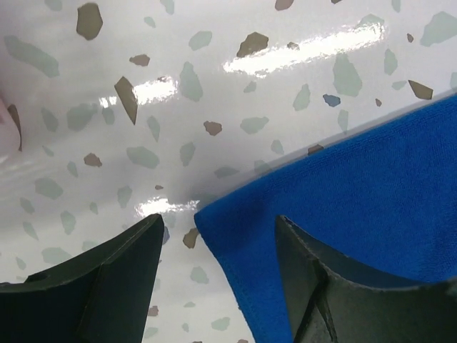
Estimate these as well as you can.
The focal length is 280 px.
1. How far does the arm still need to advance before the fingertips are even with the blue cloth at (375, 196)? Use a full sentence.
The along-axis distance from the fingertips to the blue cloth works out to 0.028 m.
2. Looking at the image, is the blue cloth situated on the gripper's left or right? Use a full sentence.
To bring the tool in line with the blue cloth, nudge it right.
